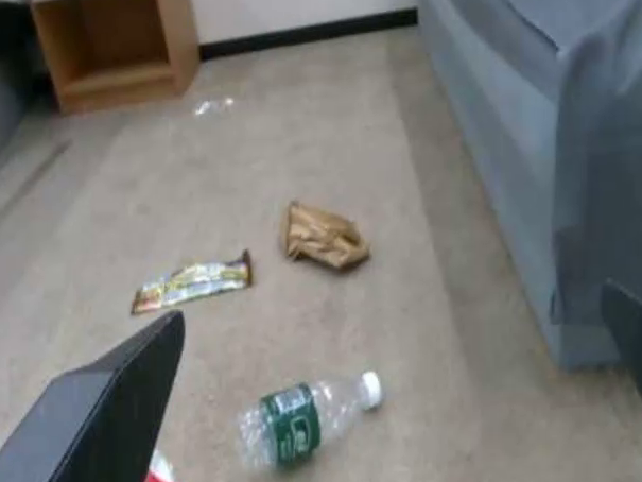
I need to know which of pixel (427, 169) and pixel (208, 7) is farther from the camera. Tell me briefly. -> I think pixel (208, 7).
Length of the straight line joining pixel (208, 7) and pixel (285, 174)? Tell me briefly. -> 958 mm or so.
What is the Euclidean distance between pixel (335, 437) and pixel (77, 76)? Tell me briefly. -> Roughly 1544 mm in a straight line.
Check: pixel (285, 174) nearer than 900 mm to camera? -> no
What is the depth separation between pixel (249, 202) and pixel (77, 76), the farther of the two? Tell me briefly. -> Pixel (77, 76) sits 683 mm further back.
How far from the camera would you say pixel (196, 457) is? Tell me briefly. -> 642 mm or so.
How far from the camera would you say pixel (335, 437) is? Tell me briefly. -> It's 627 mm away.
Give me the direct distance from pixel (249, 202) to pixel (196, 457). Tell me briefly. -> That's roughly 536 mm.
